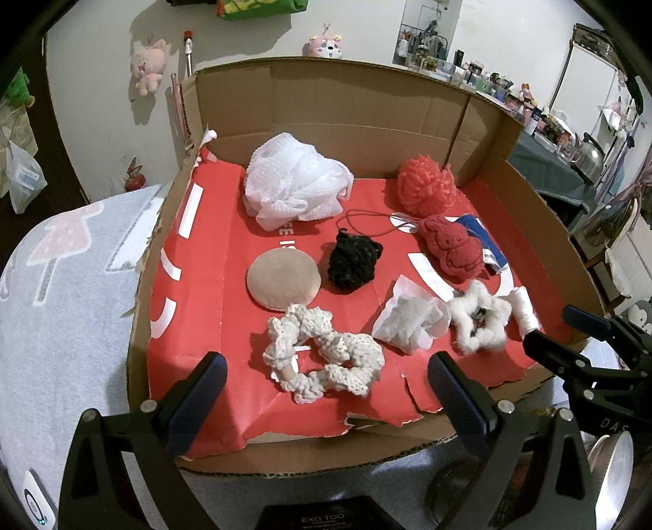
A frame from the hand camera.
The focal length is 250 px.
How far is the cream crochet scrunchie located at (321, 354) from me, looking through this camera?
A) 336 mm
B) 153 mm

B)

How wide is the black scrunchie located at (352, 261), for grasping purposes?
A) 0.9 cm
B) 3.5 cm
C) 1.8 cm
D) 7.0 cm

B)

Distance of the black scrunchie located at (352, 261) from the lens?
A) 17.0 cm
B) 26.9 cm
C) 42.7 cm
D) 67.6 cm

A)

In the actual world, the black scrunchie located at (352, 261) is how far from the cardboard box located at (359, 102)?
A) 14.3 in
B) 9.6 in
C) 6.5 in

C)

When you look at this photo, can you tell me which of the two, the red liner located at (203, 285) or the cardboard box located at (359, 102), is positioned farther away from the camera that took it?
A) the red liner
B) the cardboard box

B)

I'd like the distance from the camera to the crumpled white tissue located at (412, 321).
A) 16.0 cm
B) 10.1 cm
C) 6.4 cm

A)

